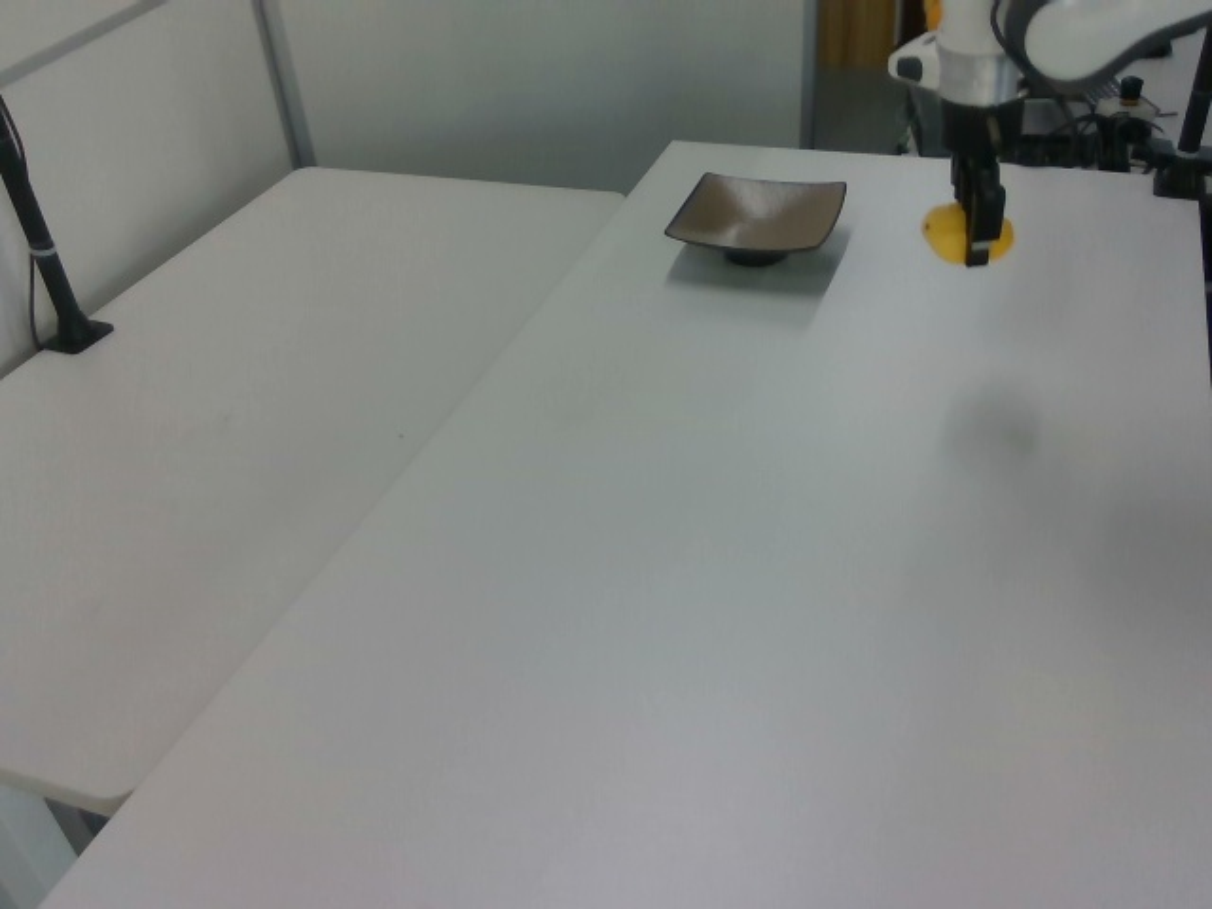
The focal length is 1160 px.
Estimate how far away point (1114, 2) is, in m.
0.862
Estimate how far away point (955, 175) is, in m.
1.155
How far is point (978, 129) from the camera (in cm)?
106.5
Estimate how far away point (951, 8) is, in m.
1.002
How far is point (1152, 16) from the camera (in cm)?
86.0
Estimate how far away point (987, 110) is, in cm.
107.9
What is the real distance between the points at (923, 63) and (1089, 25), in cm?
20.9
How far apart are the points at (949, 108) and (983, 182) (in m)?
0.076
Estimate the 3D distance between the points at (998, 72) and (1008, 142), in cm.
8.0
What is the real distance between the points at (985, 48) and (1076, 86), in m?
0.117
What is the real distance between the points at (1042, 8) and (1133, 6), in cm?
6.4
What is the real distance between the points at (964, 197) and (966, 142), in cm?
6.2
